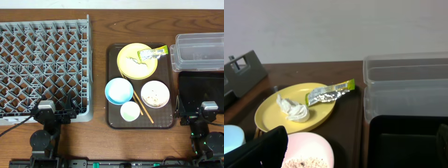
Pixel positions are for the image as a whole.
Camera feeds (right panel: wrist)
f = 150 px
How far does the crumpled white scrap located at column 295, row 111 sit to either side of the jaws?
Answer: Left by 13.8 cm.
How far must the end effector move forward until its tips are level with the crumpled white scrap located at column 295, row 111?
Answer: 20.0 cm.
